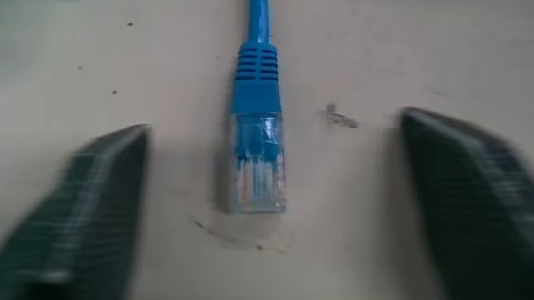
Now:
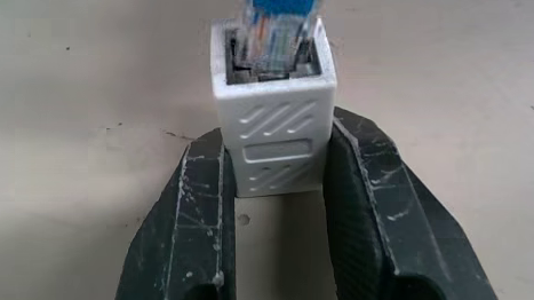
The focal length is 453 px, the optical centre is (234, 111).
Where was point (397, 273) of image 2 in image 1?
on the gripper
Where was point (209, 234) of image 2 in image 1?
on the gripper
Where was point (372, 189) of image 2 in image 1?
on the gripper
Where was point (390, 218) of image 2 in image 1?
on the gripper
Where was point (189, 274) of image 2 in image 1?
on the gripper
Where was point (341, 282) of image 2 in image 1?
on the gripper
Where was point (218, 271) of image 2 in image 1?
on the gripper
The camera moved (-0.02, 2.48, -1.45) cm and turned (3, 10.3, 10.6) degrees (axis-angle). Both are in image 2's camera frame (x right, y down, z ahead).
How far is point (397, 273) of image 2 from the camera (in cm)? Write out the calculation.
Same point in image 1: it moves with the camera, so can't triangulate
Depth by eye ≈ 5.7 cm
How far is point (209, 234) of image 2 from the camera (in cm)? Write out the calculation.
Same point in image 1: it moves with the camera, so can't triangulate
Depth by eye ≈ 6.4 cm
